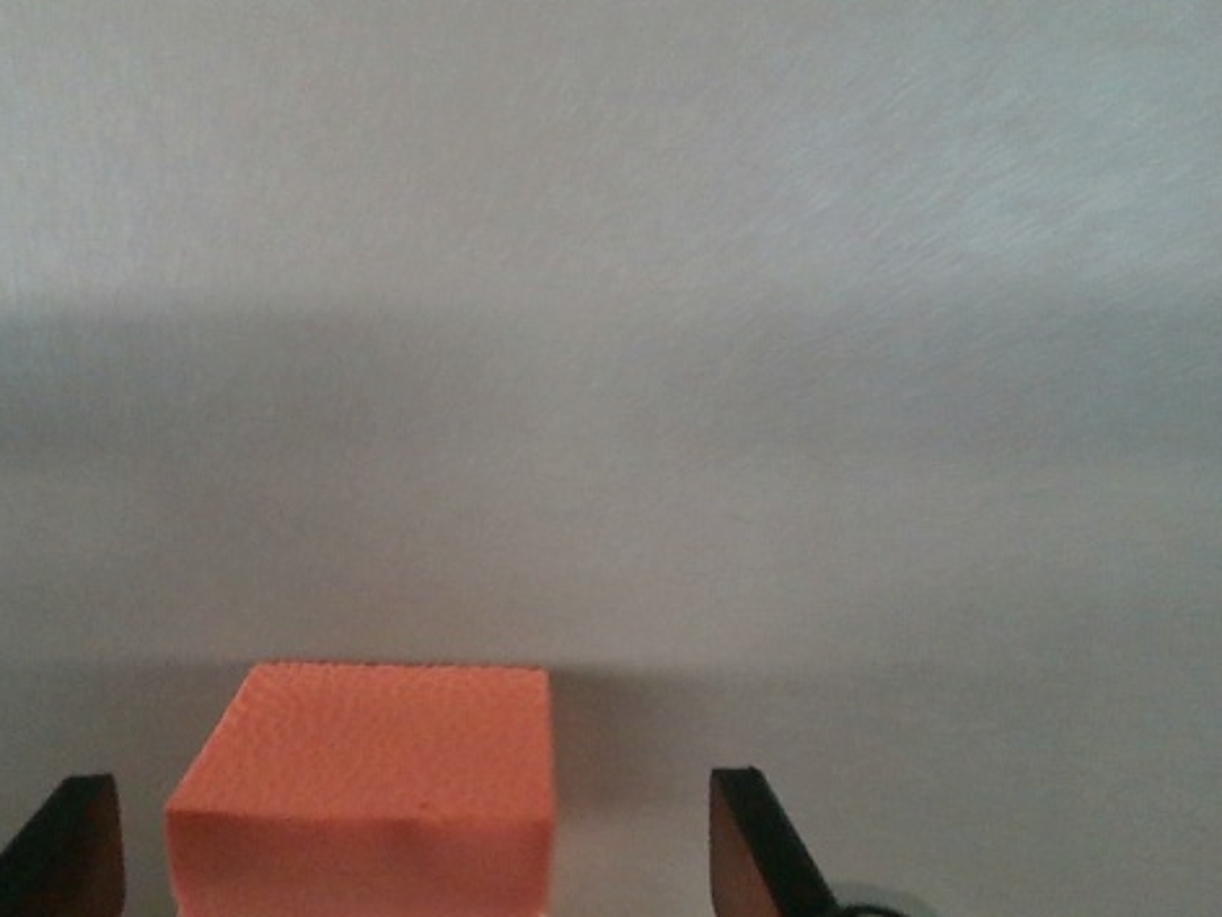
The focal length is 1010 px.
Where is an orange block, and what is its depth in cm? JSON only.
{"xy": [363, 812], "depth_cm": 13.6}
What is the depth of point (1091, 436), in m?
0.181
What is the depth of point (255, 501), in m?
0.182
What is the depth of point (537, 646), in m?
0.185
